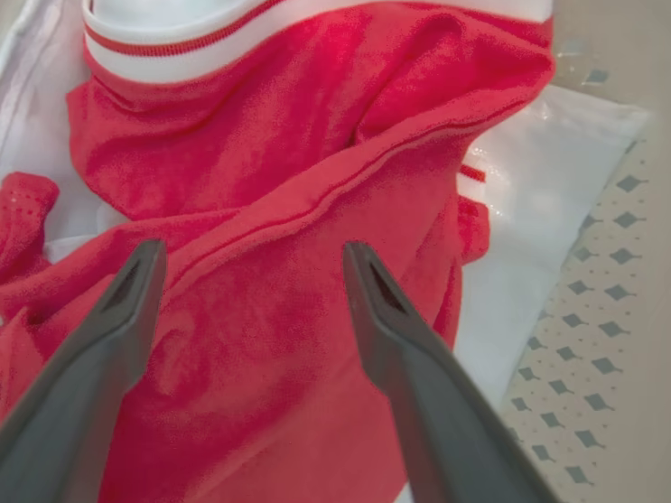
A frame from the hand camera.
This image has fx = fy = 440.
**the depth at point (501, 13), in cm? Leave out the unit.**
13.1

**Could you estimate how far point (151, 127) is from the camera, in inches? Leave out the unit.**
5.1

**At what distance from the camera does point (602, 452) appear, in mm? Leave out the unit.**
160

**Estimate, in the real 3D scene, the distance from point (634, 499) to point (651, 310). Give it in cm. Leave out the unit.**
5.7

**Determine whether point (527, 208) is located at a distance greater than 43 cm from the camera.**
No

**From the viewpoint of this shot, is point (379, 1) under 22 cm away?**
Yes

